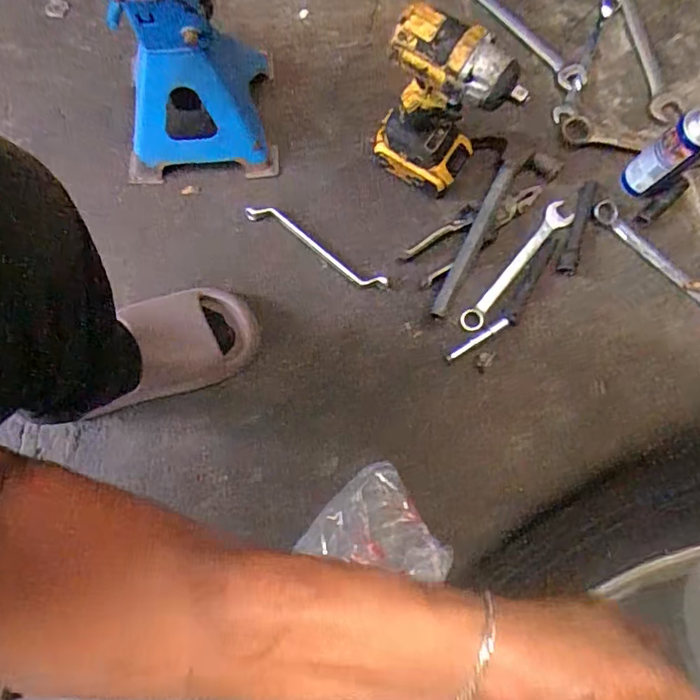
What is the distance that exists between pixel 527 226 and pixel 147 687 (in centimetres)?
68.0

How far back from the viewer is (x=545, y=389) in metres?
0.704

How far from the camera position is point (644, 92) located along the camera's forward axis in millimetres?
785

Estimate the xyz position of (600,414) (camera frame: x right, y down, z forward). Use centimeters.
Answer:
(30.2, 7.7, 70.1)

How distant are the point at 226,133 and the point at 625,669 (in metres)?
0.660

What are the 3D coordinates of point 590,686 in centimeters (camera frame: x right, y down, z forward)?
(9.1, 12.8, 22.3)

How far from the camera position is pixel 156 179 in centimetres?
72.0

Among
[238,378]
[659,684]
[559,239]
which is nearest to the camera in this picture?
[659,684]

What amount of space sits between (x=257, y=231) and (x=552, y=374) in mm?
422

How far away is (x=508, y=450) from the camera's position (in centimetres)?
68.3

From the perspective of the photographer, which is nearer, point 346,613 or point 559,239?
point 346,613

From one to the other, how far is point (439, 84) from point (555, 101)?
32.0 cm

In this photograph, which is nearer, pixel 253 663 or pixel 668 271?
pixel 253 663

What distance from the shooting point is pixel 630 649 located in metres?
0.232

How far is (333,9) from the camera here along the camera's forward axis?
0.909 metres

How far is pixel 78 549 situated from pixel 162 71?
0.586 meters

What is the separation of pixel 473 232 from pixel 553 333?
0.164 meters

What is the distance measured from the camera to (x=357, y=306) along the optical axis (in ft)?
2.334

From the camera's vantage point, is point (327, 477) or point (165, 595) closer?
point (165, 595)

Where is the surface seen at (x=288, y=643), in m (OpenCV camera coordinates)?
(-0.027, 0.124, 0.238)

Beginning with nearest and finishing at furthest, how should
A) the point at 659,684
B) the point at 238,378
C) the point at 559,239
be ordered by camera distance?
the point at 659,684, the point at 238,378, the point at 559,239

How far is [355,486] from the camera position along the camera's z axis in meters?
0.674

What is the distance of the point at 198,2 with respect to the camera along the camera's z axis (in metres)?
0.520
